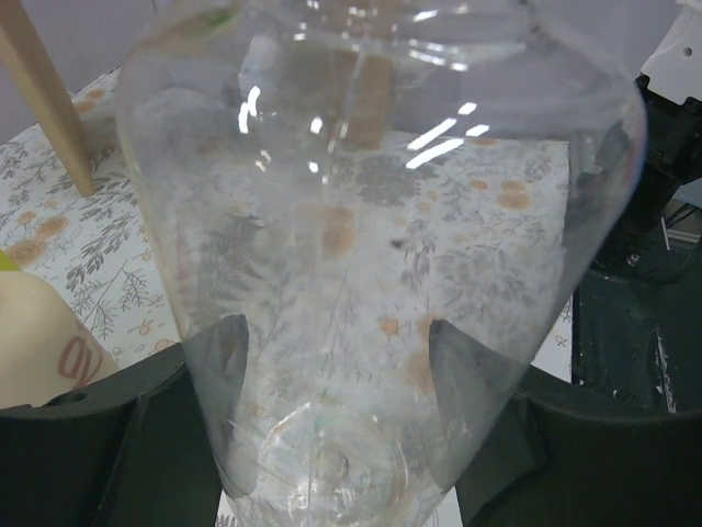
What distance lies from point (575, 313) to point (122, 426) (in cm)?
39.6

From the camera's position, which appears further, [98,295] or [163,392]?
[98,295]

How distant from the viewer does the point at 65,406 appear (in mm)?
68

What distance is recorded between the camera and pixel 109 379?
0.088 metres

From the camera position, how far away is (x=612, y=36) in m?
0.597

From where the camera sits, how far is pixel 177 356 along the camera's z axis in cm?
10.1

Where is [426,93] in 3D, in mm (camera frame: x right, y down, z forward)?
(106, -220, 543)

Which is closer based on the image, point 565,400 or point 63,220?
point 565,400

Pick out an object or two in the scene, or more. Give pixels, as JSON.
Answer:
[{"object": "upright clear bottle", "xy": [373, 220]}]

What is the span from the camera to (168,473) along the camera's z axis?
8.3 centimetres

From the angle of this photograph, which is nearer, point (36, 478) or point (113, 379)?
point (36, 478)

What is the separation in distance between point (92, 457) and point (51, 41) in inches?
29.85

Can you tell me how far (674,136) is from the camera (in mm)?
356

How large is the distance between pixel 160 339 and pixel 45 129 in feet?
0.818

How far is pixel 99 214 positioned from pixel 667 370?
0.558 m

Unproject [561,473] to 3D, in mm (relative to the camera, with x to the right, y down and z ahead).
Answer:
(30, 28, 58)

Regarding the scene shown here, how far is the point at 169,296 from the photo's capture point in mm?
388

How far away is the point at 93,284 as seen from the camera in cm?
40.2
